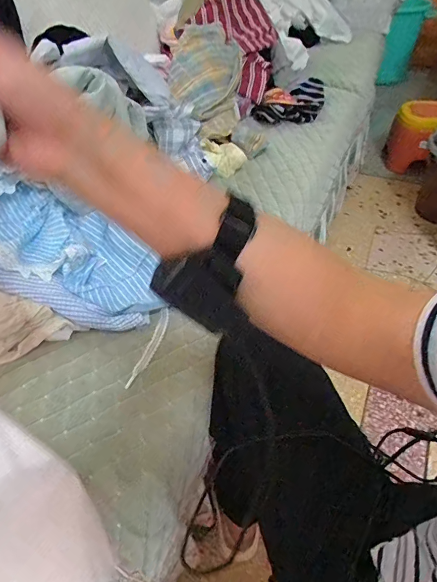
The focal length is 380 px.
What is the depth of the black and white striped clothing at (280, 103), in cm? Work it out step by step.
Opposite edges: (251, 116), (325, 96)
Real size ≈ 22.2 cm
Size in the image = √((325 - 251)² + (116 - 96)²) = 77 px
Distance from the camera = focal length × real size / size in the image = 380 × 22.2 / 77 = 109.6 cm
